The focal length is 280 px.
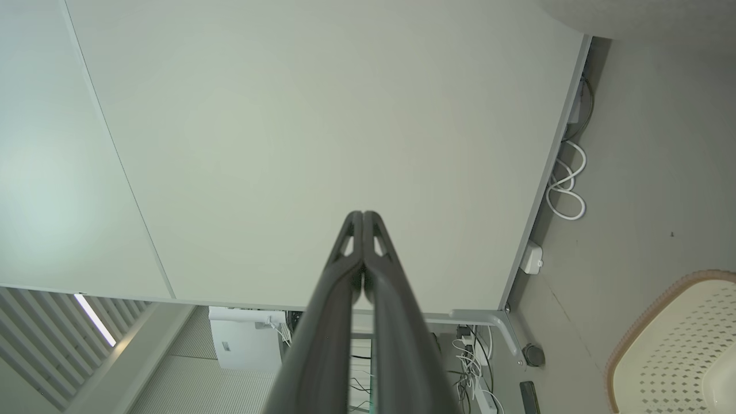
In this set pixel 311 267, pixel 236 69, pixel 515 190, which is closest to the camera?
pixel 236 69

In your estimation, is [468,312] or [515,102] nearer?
[515,102]

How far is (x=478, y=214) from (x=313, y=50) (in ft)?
1.990

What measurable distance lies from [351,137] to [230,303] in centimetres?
77.2

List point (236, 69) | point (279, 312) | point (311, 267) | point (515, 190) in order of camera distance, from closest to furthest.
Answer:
point (236, 69)
point (515, 190)
point (311, 267)
point (279, 312)

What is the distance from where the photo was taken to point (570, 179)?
73.9cm

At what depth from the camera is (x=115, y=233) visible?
895 mm

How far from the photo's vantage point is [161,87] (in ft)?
2.199

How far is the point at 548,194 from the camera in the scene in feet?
2.735

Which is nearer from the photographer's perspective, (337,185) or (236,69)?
(236,69)

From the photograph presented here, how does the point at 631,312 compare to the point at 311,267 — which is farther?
the point at 311,267

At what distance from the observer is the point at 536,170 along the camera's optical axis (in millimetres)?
734

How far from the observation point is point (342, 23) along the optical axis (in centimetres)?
59.3

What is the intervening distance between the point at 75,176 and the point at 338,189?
0.783 m

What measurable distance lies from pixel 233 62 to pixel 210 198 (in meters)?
0.384

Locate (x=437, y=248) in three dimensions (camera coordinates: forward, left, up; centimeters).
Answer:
(87.1, -22.7, -13.0)

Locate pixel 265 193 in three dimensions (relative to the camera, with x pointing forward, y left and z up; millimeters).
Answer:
(802, 280, 36)

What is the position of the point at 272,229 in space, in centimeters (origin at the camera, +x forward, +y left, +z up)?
(86.1, 28.2, -7.1)

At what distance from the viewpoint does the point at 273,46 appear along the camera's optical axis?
0.619m

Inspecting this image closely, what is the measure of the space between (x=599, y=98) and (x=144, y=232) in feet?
4.348

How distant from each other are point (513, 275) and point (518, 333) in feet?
0.831

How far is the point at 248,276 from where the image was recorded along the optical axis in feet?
3.155

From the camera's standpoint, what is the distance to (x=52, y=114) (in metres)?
0.707
